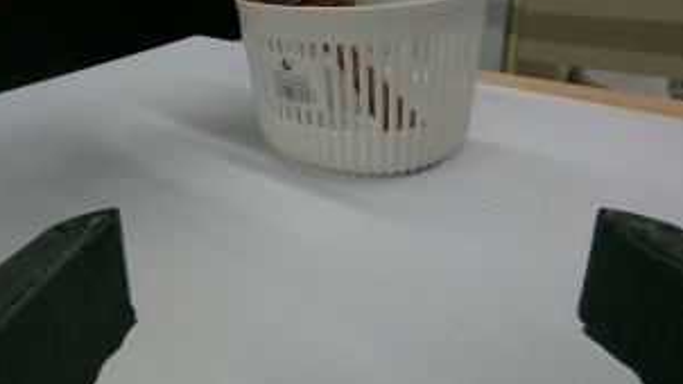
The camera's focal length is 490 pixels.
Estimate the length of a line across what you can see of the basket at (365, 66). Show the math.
Physical span ≈ 14.3 cm
Opposite edges: (256, 106), (479, 32)
Apparent span = sqrt((479 - 256)^2 + (106 - 32)^2) = 235 px
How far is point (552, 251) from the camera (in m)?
0.229
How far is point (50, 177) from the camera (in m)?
0.339
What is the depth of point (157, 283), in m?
0.233
